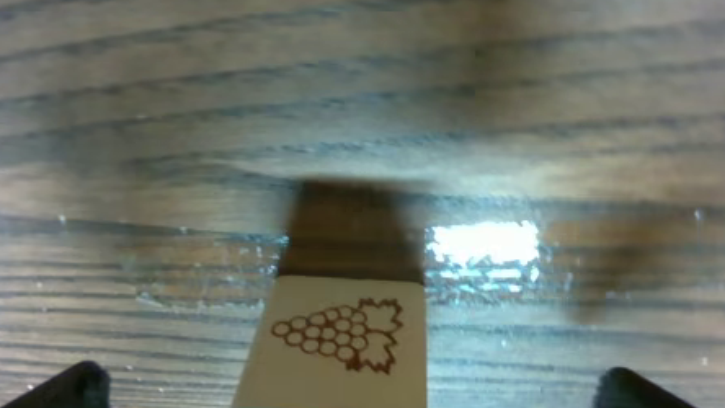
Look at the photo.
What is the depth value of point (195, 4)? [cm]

~7.8 cm.

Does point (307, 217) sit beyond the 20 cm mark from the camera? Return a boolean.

False

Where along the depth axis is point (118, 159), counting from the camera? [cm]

~9.4 cm.

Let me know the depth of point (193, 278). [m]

~0.108 m.

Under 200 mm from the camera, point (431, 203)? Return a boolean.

True

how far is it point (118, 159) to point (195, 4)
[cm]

~3.3 cm.

